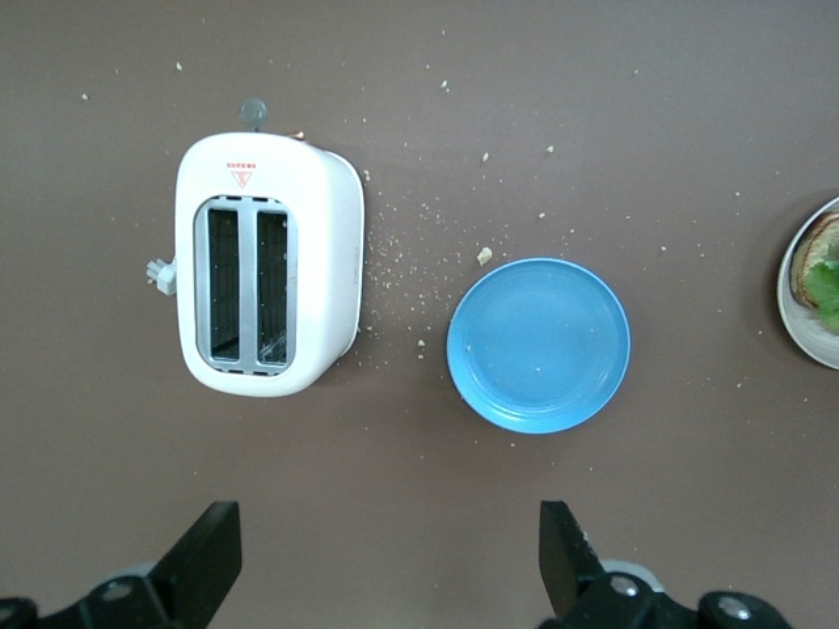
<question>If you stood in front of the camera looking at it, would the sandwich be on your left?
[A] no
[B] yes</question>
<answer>[B]</answer>
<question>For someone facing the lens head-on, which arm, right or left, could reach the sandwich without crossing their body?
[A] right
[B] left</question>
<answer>[B]</answer>
